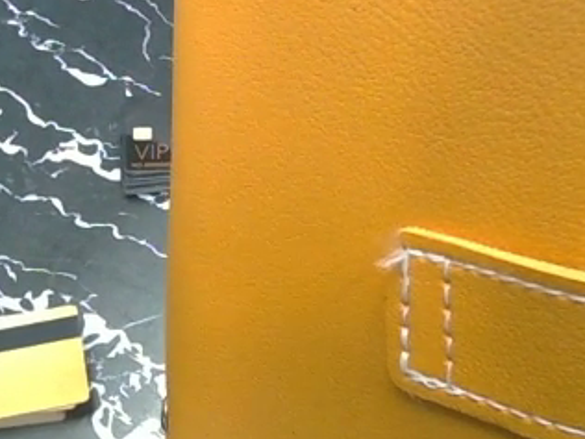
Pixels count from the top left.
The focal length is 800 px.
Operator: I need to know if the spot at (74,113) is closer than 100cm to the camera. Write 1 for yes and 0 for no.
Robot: 1
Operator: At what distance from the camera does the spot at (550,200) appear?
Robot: That's 8.4cm.
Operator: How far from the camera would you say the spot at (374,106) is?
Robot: That's 9.4cm.
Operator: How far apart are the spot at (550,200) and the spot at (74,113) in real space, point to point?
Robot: I get 45.5cm.
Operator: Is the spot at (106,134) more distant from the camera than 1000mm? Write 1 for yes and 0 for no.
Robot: 0
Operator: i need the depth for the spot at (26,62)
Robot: Depth: 51.9cm.
